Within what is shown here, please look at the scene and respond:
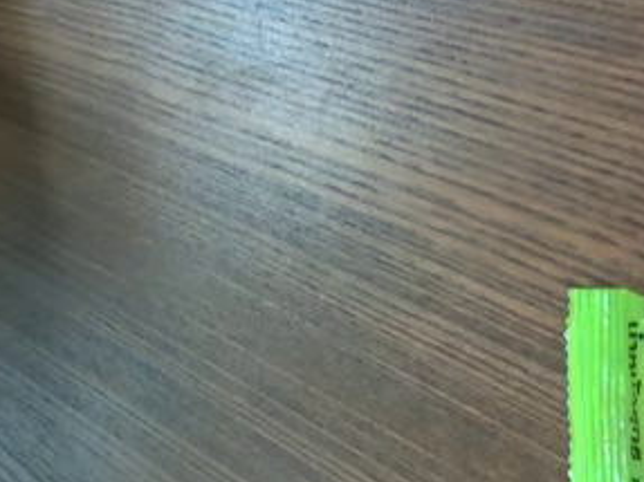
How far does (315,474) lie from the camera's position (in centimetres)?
18.8

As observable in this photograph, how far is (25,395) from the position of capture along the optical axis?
233 millimetres

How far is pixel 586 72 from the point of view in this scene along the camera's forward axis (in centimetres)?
16.8

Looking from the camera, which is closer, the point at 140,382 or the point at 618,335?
the point at 618,335

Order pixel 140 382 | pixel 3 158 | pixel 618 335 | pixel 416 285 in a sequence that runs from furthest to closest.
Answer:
pixel 3 158 > pixel 140 382 > pixel 416 285 > pixel 618 335

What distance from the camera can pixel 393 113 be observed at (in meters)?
0.186

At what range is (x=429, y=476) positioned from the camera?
0.176 meters

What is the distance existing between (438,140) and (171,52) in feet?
0.281

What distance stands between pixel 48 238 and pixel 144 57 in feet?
0.220

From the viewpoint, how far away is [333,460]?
0.612 feet

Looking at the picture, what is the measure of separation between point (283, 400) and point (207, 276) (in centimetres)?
4.1

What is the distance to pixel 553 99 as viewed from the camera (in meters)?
0.171

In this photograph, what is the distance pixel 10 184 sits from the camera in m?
0.241

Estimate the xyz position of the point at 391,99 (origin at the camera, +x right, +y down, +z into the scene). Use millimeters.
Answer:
(16, -35, 186)

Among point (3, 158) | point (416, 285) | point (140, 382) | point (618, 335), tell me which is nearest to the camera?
point (618, 335)

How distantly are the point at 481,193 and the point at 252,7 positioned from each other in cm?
8.3

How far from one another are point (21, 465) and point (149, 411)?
0.196 feet

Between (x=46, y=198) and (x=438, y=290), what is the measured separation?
5.26 inches

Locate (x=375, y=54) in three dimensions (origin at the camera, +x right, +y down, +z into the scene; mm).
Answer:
(13, -46, 189)

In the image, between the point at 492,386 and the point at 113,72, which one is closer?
the point at 492,386

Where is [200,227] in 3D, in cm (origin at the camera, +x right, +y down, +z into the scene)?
(-3.5, -0.4, 20.7)

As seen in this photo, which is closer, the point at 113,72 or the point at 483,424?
the point at 483,424

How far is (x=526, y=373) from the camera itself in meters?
0.169
